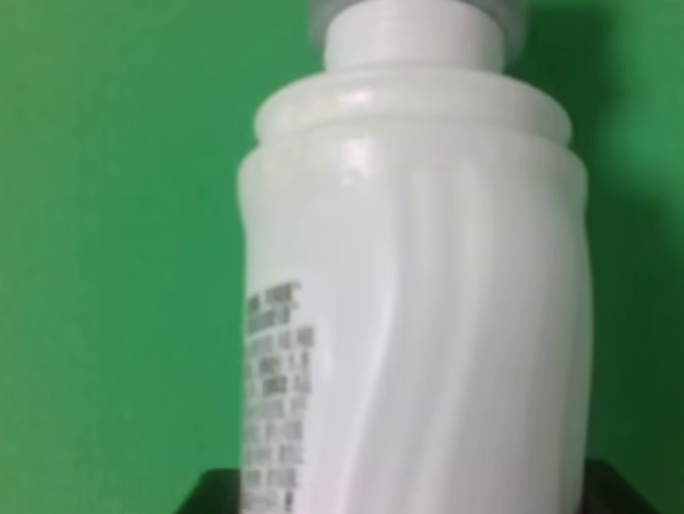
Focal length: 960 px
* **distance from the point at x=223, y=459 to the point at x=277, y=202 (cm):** 5
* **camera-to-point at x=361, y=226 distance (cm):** 9
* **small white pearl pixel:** no small white pearl in this image
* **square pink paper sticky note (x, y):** not in the image
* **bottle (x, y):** x=412, y=377
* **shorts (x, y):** shorts not visible
